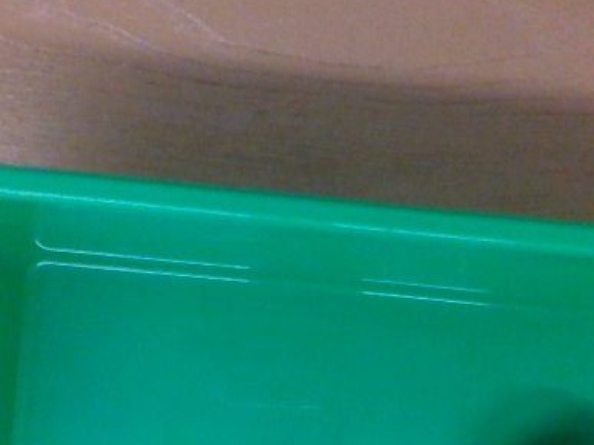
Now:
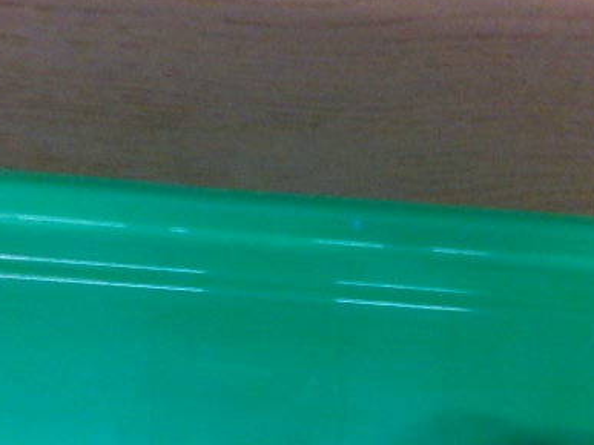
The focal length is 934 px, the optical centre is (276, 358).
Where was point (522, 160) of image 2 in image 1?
[578, 201]
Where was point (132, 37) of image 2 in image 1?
[299, 109]
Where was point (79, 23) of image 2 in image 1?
[262, 99]
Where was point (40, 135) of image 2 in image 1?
[230, 177]
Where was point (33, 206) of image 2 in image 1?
[290, 216]
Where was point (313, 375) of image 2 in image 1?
[420, 355]
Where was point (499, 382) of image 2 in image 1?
[558, 365]
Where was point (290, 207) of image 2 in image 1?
[450, 220]
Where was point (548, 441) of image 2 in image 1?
out of view
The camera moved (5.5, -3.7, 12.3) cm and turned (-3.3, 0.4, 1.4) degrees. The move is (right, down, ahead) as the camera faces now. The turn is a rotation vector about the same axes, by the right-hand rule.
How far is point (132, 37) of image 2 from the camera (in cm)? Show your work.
Match in image 1: (299, 109)
Lens distortion: small
With the camera's turn undone = (299, 109) rotated by (3.3, -0.4, -1.4) degrees = (286, 50)
Disparity in x = 286 - 132 = 154 px
Pixels from centre = 286 - 276 = 10 px
Depth = (focal length × move right - pixels from centre × move ahead) / disparity = (934 × 5.5 - 10 × 12.3) / 154 = (5137 - 123) / 154 = 5014 / 154 = 32.6 cm
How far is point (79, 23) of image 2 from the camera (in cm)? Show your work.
Match in image 1: (262, 99)
Lens distortion: small
With the camera's turn undone = (262, 99) rotated by (3.3, -0.4, -1.4) degrees = (248, 41)
Disparity in x = 248 - 79 = 169 px
Pixels from centre = 248 - 276 = -28 px
Depth = (focal length × move right - pixels from centre × move ahead) / disparity = (934 × 5.5 - (-28) × 12.3) / 169 = (5137 - (-344.4)) / 169 = 5481.4 / 169 = 32.4 cm
